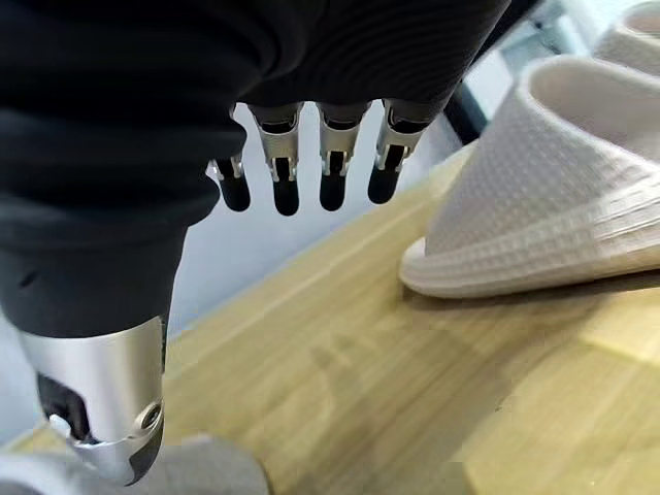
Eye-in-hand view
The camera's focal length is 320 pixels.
Q1. In this picture, how far from the camera is pixel (460, 262)? I need it in inches. Return JSON.
A1. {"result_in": 7.0}

Q2. Which is closest to the camera between pixel (599, 464) and pixel (604, 273)? Return JSON.
A2. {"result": "pixel (599, 464)"}

Q3. How far is pixel (155, 356) from where the picture was taken? I need it in inches. Return JSON.
A3. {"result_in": 2.9}

Q4. Work out how far pixel (548, 397) is from the camera's viewpoint. I need it in inches. Return JSON.
A4. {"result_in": 4.4}

